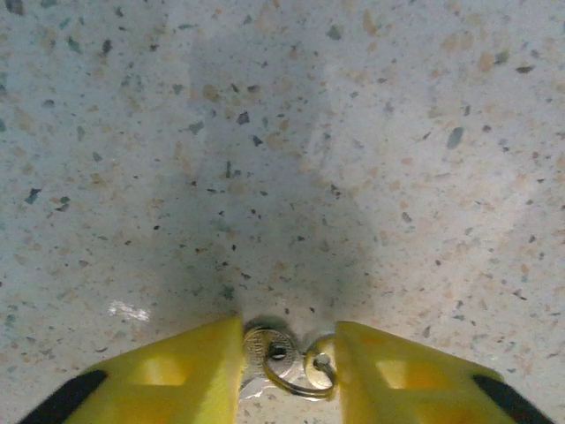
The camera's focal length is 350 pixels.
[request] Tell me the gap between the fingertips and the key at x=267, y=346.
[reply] approximately 0.8 centimeters
